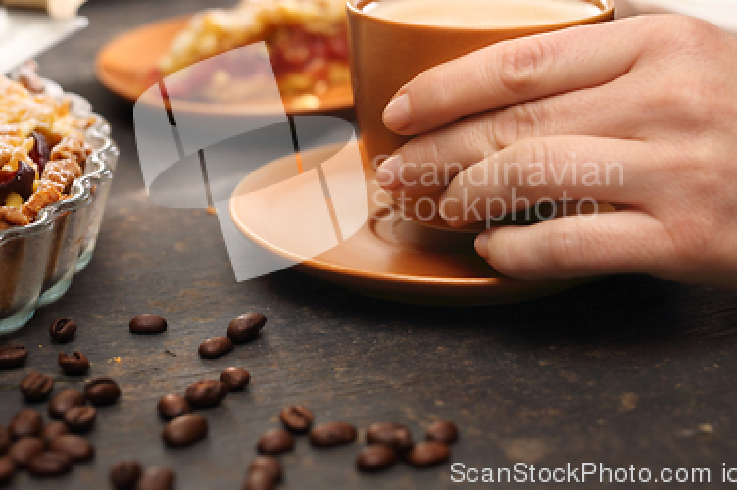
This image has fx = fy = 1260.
The distance from the orange ceramic coffee cup at pixel (428, 48) to the orange plate at pixel (383, 247) is 2.5 inches.
